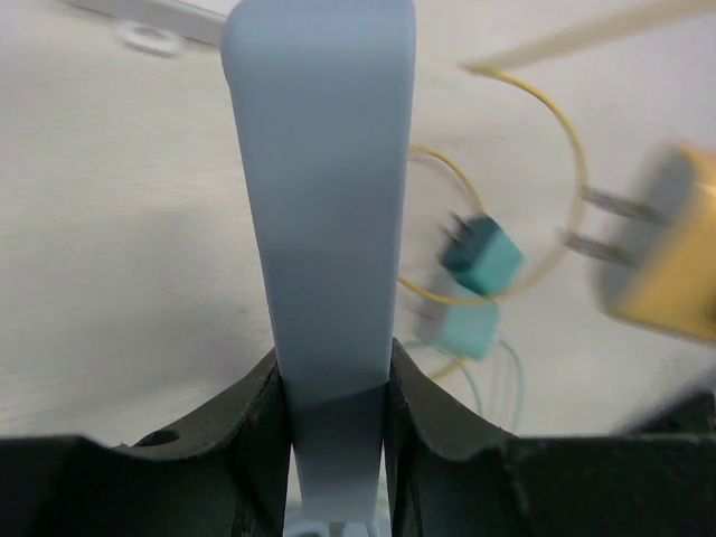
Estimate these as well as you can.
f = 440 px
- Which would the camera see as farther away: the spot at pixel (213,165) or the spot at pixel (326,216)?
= spot at pixel (213,165)
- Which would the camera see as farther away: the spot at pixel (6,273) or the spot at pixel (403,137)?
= spot at pixel (6,273)
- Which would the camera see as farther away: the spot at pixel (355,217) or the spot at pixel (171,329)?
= spot at pixel (171,329)
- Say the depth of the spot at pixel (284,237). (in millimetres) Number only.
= 81
